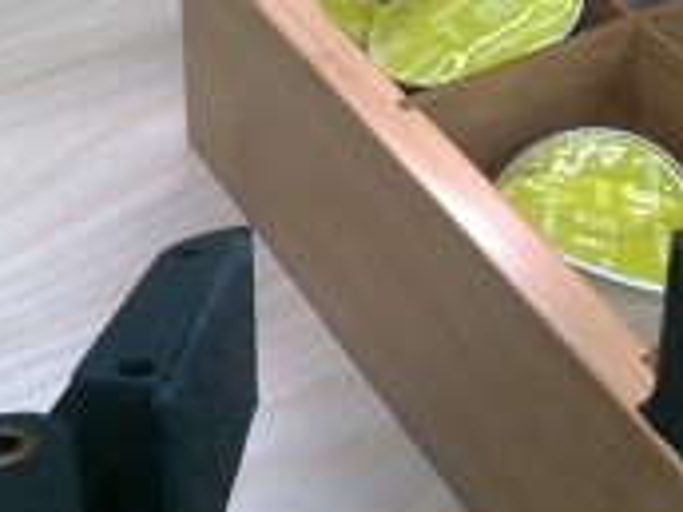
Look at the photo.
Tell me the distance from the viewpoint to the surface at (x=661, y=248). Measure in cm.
16.2 cm.

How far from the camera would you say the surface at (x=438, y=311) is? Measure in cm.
17.2 cm.

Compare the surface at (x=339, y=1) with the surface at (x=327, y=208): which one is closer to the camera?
The surface at (x=327, y=208).

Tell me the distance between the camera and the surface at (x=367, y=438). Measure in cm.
20.8 cm.

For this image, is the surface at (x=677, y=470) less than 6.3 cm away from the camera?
Nope.

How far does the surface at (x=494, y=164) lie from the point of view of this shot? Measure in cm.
20.0 cm.

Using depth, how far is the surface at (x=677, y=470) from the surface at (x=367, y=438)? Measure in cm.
9.3 cm.

